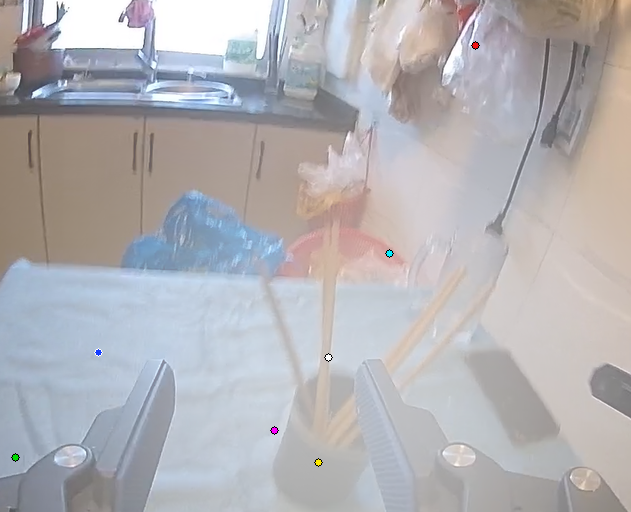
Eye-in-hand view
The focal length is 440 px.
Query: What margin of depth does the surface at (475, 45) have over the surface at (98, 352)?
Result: Around 8.8 in, I think.
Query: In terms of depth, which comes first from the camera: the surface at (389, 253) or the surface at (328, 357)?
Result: The surface at (328, 357) is nearer the lens.
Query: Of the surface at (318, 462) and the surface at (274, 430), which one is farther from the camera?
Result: The surface at (274, 430) is the more distant one.
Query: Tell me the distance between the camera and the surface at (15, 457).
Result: Depth: 11.5 in.
